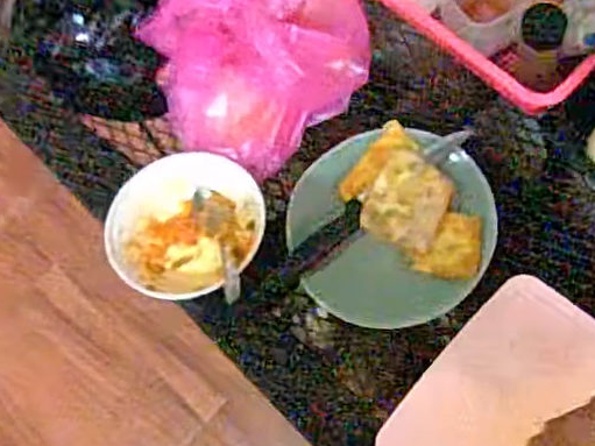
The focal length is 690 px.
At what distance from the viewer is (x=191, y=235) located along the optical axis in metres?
0.75

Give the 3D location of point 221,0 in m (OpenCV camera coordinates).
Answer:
(-0.066, -0.212, 0.683)

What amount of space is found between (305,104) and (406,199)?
0.15 metres

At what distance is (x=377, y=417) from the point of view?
2.122 ft

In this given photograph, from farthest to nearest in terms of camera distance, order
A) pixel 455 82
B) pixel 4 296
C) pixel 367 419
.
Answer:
pixel 4 296 > pixel 455 82 > pixel 367 419

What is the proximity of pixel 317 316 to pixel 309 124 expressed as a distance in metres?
0.21

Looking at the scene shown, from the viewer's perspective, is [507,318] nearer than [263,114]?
Yes

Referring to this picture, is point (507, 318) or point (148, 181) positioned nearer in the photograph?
point (507, 318)

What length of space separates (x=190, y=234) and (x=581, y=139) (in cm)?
41.4

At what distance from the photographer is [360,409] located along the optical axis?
655mm

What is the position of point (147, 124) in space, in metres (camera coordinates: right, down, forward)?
(-0.156, -0.109, 0.803)

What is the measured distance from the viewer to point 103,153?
2.638 ft

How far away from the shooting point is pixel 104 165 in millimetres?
803

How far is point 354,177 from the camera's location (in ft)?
2.32

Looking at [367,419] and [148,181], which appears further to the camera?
[148,181]

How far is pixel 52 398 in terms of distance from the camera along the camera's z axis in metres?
1.59

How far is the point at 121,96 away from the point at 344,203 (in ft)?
0.89

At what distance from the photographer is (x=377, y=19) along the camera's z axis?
29.03 inches

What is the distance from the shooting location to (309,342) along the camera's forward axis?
0.68 m

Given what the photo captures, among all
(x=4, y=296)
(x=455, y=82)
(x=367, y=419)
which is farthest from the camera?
(x=4, y=296)

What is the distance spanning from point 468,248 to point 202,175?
0.28m

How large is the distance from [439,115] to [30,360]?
1.23 metres

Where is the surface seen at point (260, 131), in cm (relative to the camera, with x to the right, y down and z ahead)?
(-3.3, -9.5, 73.4)
